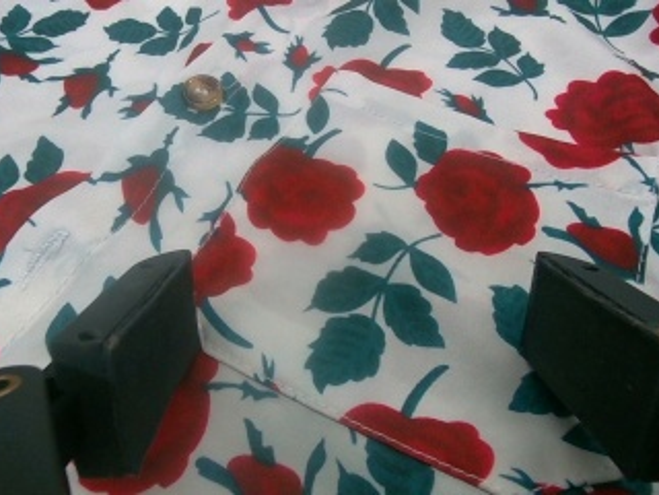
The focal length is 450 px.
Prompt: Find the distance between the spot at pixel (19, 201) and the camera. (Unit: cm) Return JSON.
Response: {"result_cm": 12.2}

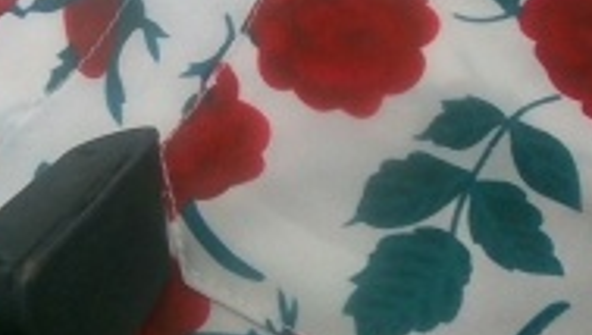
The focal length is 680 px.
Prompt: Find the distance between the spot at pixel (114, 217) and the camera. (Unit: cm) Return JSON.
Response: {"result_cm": 7.7}

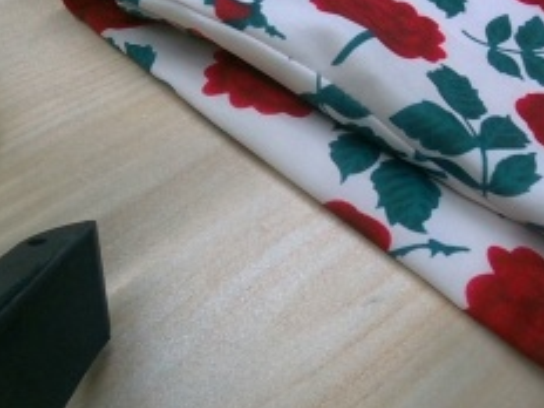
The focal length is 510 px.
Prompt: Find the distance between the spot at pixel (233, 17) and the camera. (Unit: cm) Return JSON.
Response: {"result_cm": 11.9}

